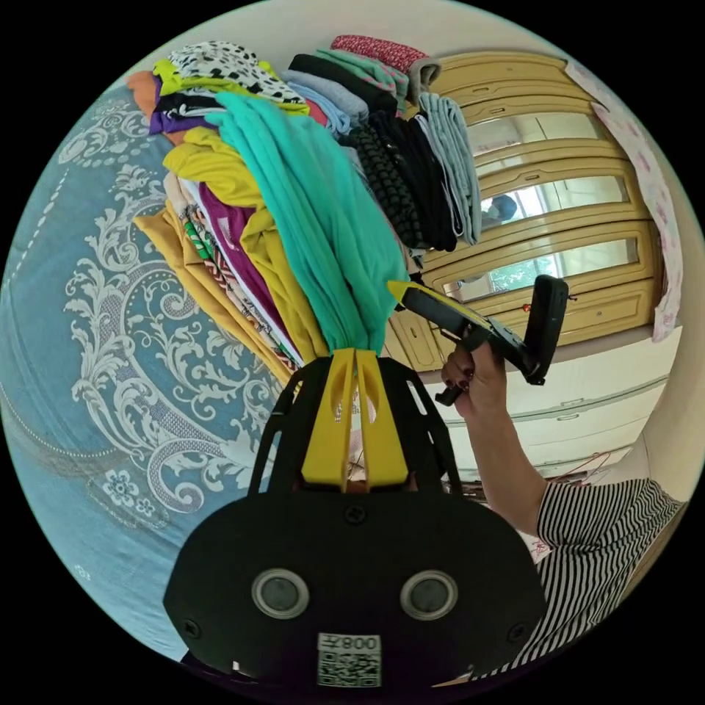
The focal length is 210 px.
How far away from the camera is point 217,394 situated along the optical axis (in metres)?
0.360

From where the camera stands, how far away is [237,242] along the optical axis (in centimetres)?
30.4

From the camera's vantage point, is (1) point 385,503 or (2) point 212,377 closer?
(1) point 385,503

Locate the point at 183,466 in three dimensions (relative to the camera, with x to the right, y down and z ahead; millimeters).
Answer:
(-320, 198, 272)

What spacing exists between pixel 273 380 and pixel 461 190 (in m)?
1.016

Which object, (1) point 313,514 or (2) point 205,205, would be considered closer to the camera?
(1) point 313,514

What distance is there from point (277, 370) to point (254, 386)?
66 mm

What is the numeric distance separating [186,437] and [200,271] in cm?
32.0

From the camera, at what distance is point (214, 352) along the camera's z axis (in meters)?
0.371

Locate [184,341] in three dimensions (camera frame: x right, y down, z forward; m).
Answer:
(-0.335, -0.036, 0.321)

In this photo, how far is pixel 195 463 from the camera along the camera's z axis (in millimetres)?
292

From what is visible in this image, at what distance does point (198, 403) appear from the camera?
326 millimetres

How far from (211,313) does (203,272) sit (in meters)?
0.086

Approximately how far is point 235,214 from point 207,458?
0.460 metres

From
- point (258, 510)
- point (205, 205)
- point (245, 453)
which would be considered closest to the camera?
point (258, 510)

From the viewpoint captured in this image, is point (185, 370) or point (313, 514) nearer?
point (313, 514)

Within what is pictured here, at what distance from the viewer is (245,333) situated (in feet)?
1.341

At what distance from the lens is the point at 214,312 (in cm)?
36.2

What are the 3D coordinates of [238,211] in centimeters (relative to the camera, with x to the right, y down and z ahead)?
(-20.9, -26.3, 27.4)

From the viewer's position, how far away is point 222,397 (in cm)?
36.8

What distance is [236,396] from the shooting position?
392mm

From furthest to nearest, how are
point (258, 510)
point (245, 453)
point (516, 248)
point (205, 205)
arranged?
point (516, 248) > point (245, 453) > point (205, 205) > point (258, 510)

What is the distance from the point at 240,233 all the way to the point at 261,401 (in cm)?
35.2
